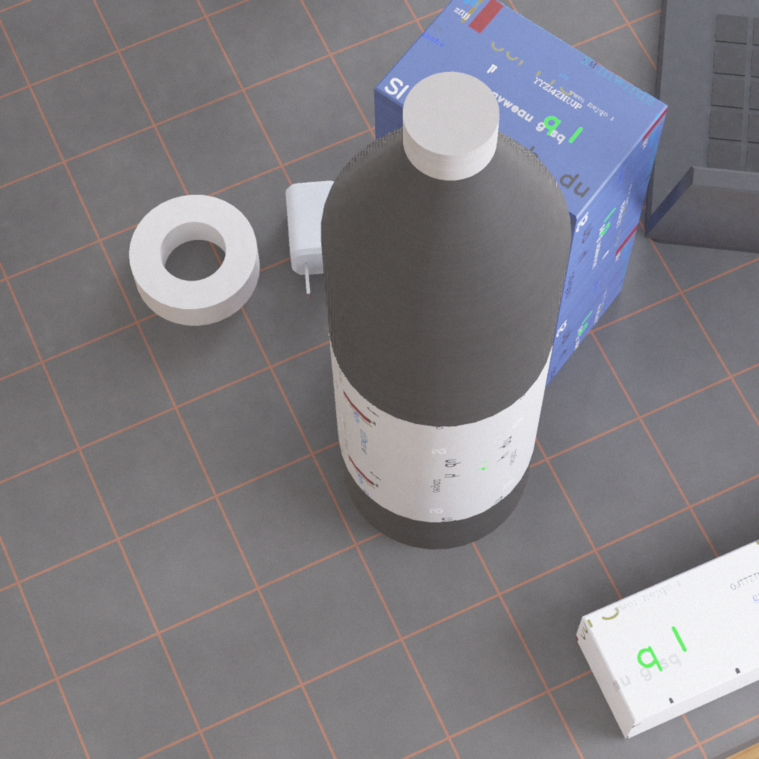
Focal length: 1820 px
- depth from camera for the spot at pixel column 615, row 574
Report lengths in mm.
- Approximately 831 millimetres.
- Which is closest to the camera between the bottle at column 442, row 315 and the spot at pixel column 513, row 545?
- The bottle at column 442, row 315.
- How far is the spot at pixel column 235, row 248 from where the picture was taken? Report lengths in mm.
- Approximately 877 millimetres.
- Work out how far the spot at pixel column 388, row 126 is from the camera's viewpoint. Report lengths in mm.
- Approximately 751 millimetres.
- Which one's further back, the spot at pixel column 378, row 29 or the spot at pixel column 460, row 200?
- The spot at pixel column 378, row 29.
